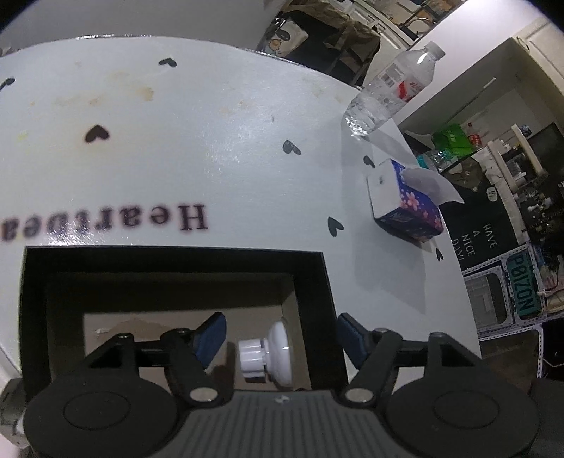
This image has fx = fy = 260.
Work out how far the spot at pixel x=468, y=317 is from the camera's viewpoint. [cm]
41.2
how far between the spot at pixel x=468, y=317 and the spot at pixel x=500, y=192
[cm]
114.6
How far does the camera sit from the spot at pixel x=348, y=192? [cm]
33.8
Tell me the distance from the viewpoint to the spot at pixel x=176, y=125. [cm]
24.3
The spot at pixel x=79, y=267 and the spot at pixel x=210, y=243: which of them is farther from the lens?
spot at pixel x=210, y=243
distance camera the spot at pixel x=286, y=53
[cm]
79.2
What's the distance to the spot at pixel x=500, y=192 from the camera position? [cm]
104.1
